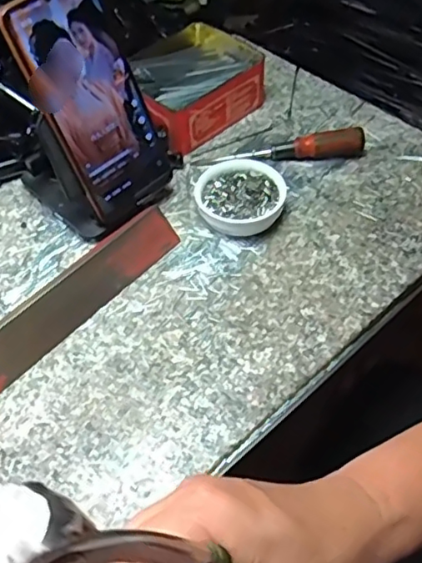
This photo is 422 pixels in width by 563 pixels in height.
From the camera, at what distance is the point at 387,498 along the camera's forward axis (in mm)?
264

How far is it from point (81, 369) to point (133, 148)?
0.183 m

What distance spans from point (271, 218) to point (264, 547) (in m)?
0.294

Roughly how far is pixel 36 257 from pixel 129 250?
0.084 metres

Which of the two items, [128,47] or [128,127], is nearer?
[128,127]

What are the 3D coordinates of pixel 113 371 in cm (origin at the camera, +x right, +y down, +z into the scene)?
(-7.0, 6.4, 40.8)

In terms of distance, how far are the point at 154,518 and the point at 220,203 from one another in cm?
29.8

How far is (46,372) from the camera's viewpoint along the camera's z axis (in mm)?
409

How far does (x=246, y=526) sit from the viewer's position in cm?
23.0

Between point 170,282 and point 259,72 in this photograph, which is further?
point 259,72

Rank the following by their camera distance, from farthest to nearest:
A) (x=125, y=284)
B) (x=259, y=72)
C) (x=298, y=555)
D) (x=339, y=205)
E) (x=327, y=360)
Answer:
1. (x=259, y=72)
2. (x=339, y=205)
3. (x=125, y=284)
4. (x=327, y=360)
5. (x=298, y=555)

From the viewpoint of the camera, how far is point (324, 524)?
0.238 m

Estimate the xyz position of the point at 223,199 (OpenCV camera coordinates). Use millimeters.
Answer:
(11, -68, 492)

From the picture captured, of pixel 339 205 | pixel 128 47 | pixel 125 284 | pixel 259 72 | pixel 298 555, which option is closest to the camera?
pixel 298 555

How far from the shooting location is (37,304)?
1.379 feet

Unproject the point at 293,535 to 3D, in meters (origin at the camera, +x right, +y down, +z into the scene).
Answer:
(0.034, 0.103, 0.231)

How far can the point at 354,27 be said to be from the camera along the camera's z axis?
0.672m

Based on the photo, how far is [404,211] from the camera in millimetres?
498

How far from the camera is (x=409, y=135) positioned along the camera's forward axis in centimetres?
55.9

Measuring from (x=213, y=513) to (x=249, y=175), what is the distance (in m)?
0.329

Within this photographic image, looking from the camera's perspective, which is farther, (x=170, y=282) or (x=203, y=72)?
(x=203, y=72)

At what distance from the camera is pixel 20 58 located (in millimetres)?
403

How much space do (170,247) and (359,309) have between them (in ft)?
0.519
